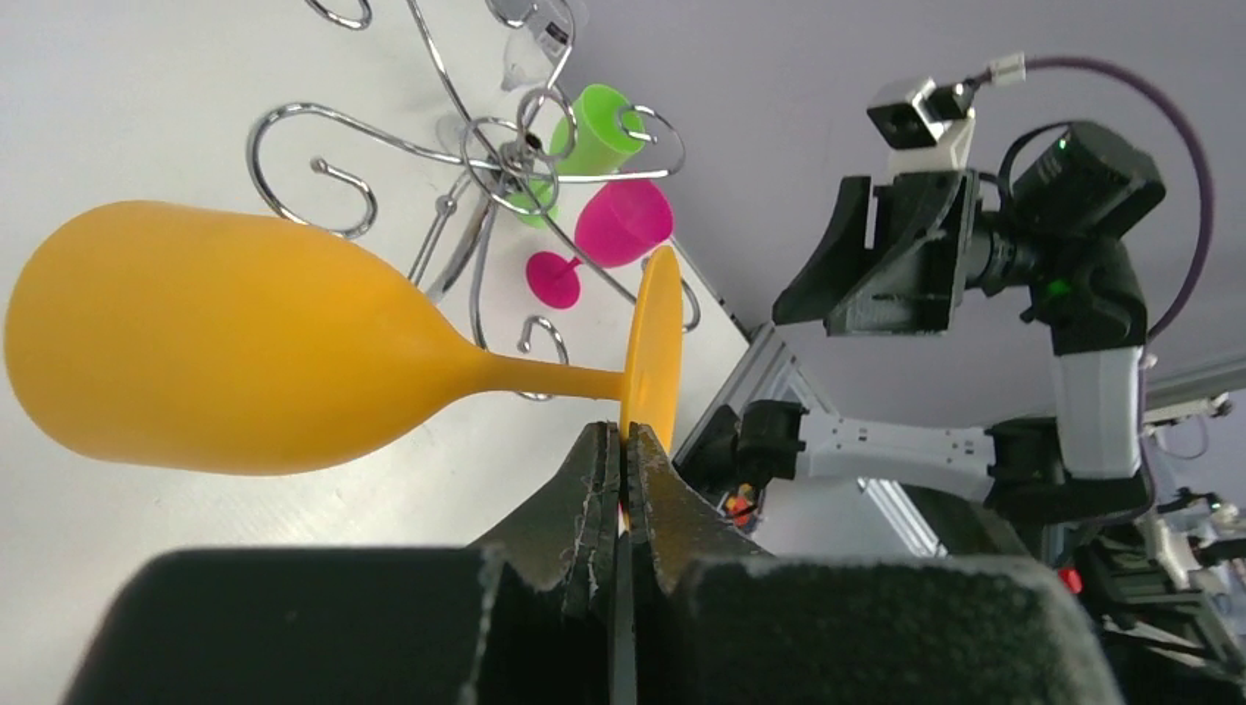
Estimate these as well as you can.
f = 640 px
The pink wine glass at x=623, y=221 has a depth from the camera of 67.2 centimeters.
